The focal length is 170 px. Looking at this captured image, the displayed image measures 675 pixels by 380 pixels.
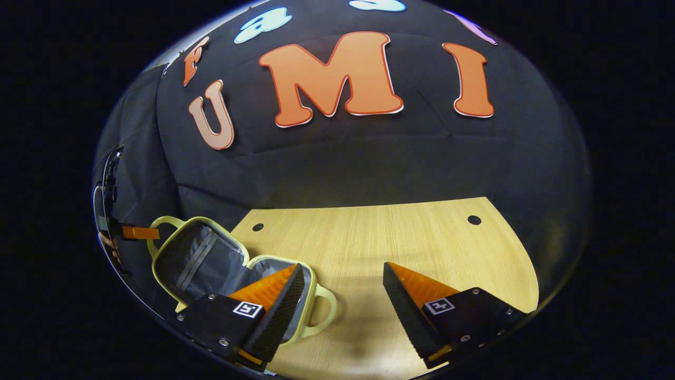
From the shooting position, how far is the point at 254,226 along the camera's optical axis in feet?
2.264

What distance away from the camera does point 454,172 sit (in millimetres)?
482

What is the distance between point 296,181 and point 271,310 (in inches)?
22.80

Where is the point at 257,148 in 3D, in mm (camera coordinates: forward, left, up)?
(525, 264, 229)

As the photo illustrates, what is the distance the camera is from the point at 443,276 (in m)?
0.338

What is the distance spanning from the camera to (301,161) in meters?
0.546

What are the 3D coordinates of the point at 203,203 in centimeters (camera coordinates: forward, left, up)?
(77.2, 73.3, 1.9)

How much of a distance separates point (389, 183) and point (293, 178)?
33.7 cm

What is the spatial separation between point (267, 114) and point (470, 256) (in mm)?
747

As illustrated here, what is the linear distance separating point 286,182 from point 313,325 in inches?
21.12

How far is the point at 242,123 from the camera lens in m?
0.453

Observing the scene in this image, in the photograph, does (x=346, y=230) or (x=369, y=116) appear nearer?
(x=369, y=116)

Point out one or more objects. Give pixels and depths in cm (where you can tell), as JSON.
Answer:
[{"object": "raised lid", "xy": [195, 258]}, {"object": "wooden table", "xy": [379, 237], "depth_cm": 51.2}]

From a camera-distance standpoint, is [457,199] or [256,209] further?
[256,209]

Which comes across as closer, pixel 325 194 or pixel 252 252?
pixel 252 252

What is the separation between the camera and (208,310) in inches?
2.19

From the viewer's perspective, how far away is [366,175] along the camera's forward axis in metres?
0.553

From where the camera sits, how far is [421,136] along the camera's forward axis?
16.45 inches
